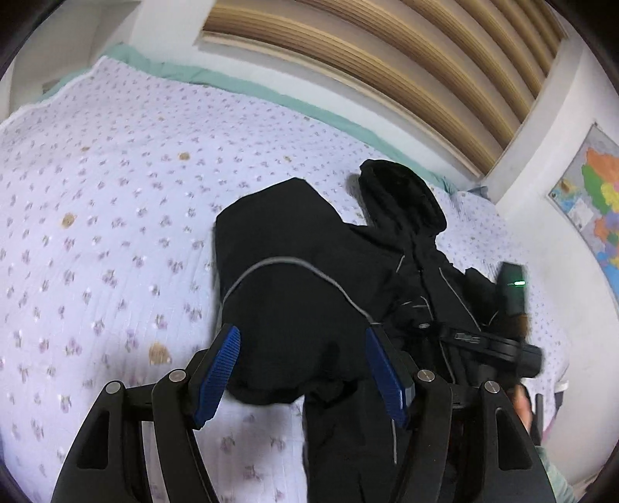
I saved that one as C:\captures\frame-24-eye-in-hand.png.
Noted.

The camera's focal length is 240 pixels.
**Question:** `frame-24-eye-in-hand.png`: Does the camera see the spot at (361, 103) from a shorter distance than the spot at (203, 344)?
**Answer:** no

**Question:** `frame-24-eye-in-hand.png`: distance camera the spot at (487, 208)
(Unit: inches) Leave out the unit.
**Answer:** 33.2

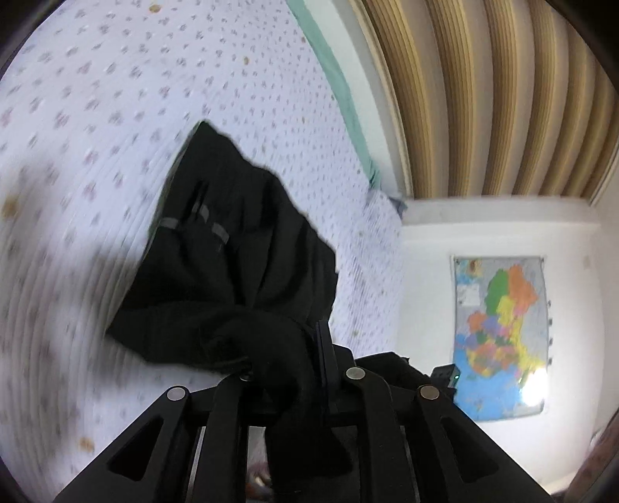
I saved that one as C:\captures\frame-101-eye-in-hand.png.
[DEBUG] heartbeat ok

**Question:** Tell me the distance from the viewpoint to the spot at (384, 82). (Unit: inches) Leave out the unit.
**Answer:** 25.6

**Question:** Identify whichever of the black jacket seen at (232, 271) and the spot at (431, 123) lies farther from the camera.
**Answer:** spot at (431, 123)

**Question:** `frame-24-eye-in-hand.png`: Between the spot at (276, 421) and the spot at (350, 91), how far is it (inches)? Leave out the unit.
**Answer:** 37.7

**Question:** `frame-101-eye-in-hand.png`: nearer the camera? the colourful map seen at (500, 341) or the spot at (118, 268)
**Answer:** spot at (118, 268)

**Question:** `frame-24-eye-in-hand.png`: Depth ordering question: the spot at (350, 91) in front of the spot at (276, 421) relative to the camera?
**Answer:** no

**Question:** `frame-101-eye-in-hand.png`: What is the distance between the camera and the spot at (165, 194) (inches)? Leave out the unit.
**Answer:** 9.4

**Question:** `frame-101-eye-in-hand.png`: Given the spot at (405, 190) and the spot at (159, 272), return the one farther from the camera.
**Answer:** spot at (405, 190)

